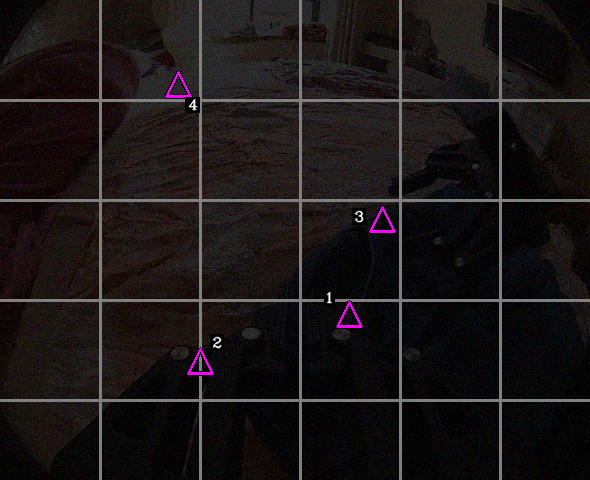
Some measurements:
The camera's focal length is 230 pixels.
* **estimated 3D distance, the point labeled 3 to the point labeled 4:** 1.023 m
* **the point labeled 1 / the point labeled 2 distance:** 0.102 m
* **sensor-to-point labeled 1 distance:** 0.141 m
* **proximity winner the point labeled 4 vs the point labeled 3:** The point labeled 3
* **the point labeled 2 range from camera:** 0.069 m
